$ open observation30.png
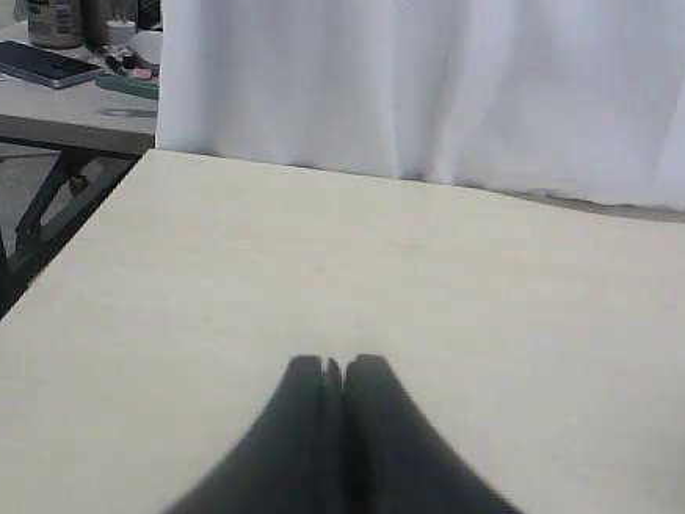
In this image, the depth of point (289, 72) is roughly 26 inches.
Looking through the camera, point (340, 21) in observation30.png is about 24 inches away.
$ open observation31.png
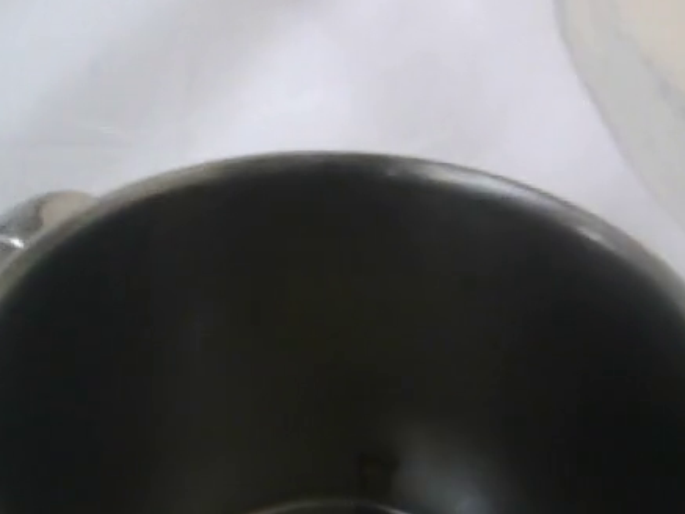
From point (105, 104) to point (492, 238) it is 13 inches.
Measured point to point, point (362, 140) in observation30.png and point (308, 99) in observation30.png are 2 inches apart.
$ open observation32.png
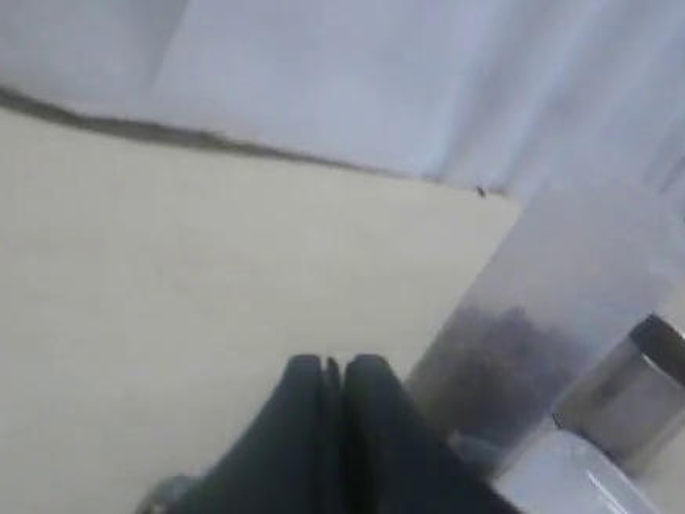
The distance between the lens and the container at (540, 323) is 15 inches.
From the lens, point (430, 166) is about 29 inches away.
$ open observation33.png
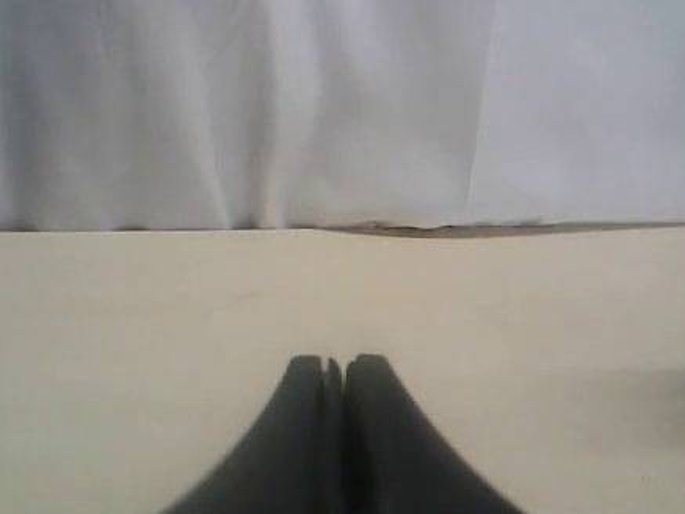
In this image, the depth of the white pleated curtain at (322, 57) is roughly 26 inches.
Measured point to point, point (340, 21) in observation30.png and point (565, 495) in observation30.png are 16 inches apart.
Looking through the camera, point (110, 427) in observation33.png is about 18 inches away.
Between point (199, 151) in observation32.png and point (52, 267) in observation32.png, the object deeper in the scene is point (199, 151) in observation32.png.
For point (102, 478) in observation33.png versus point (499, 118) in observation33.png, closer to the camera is point (102, 478) in observation33.png.
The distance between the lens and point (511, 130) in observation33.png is 27 inches.
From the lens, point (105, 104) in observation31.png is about 16 inches away.
